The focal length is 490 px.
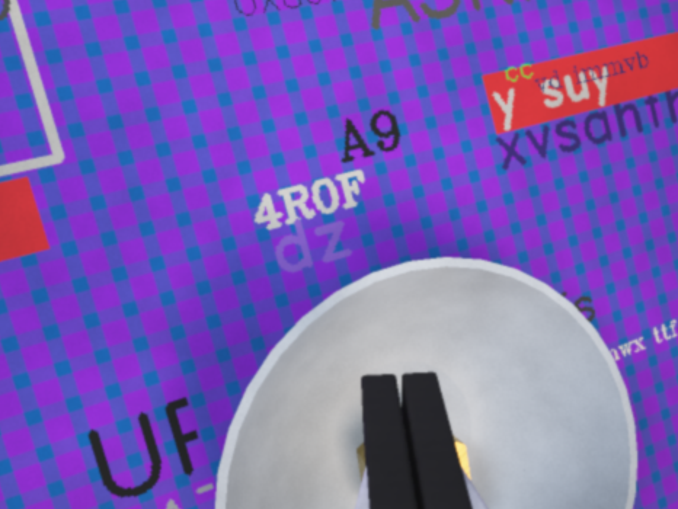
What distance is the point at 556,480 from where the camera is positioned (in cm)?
20.1

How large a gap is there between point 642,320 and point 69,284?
0.827 ft

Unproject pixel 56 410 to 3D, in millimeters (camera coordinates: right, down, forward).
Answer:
(-102, 56, 180)

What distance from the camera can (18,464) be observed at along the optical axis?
178mm

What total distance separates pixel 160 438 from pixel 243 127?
12.3cm

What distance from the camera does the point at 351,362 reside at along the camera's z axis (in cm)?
20.0

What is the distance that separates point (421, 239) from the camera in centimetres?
21.0

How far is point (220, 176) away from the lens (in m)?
0.191

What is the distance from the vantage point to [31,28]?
17.4 centimetres

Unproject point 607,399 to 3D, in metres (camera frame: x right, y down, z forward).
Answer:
(0.101, 0.054, 0.185)

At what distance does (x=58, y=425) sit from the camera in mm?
180

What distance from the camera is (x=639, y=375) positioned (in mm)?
238

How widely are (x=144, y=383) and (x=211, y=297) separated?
40 mm
